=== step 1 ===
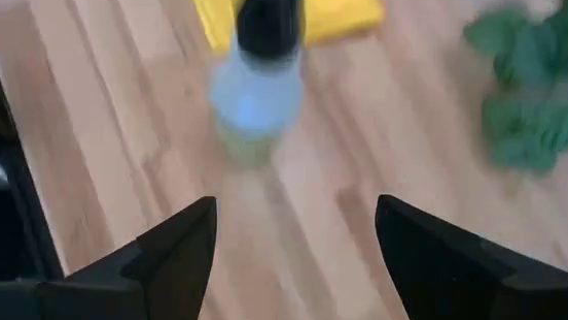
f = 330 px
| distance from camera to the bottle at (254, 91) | 0.227 meters |
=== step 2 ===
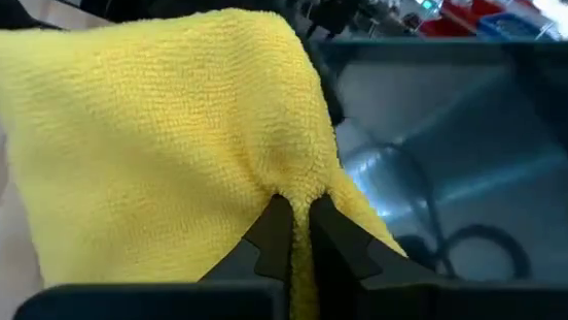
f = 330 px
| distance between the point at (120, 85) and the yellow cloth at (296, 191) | 0.063 meters |
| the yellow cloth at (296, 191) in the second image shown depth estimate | 0.099 meters |
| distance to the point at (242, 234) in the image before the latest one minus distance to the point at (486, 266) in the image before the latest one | 0.277 meters |
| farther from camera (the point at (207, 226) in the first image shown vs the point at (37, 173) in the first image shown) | the point at (37, 173) in the first image shown |
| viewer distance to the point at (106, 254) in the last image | 0.110 meters |
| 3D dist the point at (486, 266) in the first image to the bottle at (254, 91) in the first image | 0.186 meters |
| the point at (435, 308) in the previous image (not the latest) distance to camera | 0.078 meters |
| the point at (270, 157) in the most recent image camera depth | 0.102 meters |
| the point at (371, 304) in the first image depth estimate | 0.351 meters |
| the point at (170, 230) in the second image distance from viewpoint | 0.110 meters |
